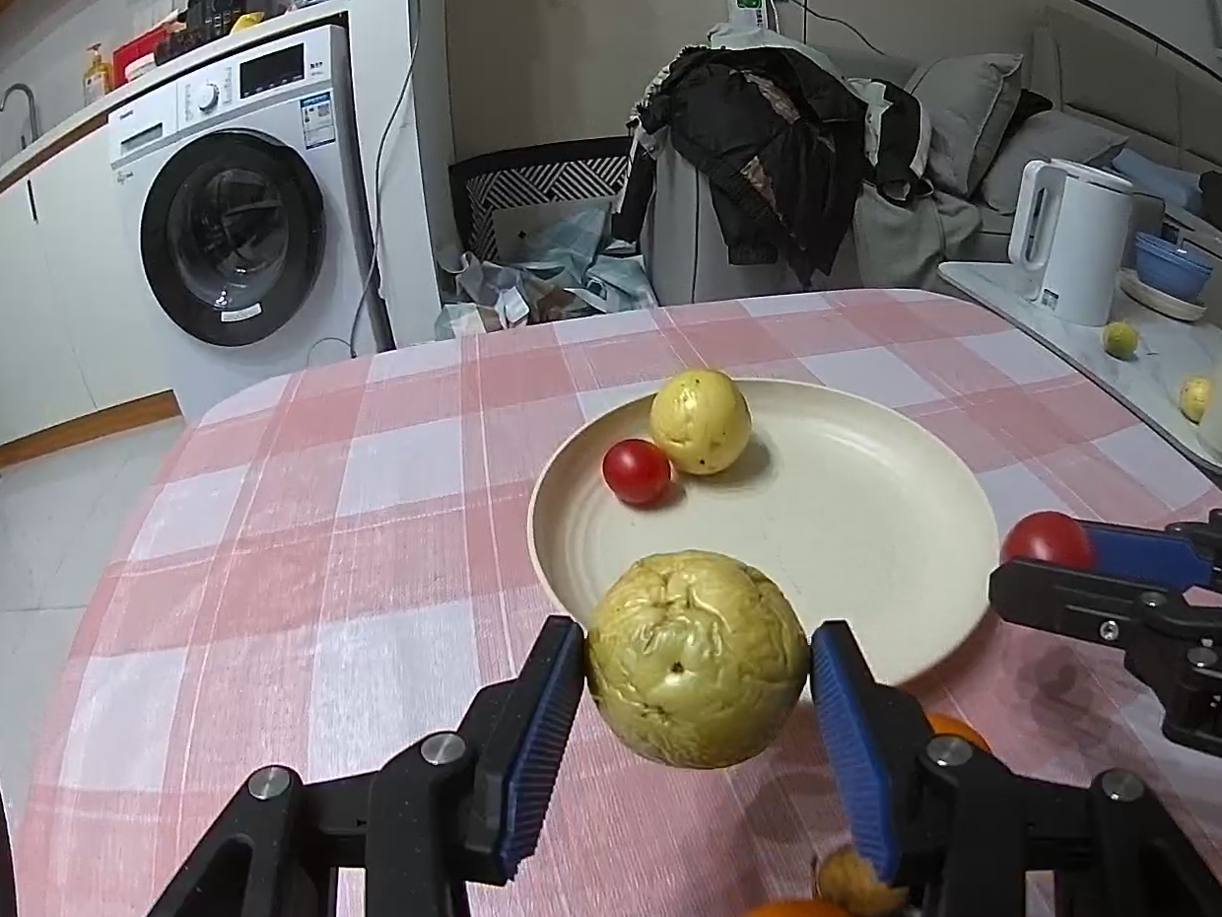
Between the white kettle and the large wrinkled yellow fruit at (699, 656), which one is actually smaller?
the large wrinkled yellow fruit
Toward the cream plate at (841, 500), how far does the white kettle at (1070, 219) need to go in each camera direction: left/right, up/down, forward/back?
448 millimeters to the left; 363 millimeters down; 385 millimeters back
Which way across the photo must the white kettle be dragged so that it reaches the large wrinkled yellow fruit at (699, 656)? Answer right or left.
left
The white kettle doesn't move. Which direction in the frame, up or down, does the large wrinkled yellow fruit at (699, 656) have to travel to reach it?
up
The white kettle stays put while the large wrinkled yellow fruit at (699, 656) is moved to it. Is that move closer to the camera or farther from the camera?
farther
